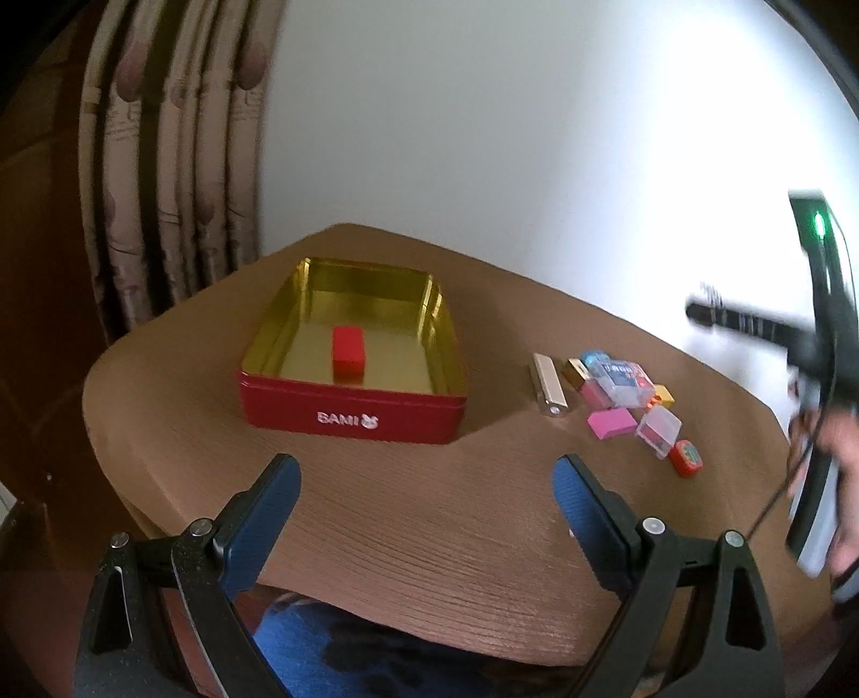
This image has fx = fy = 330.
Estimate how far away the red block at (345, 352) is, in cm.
33.0
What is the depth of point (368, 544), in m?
0.19
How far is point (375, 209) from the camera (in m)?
0.65
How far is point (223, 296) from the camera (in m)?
0.37
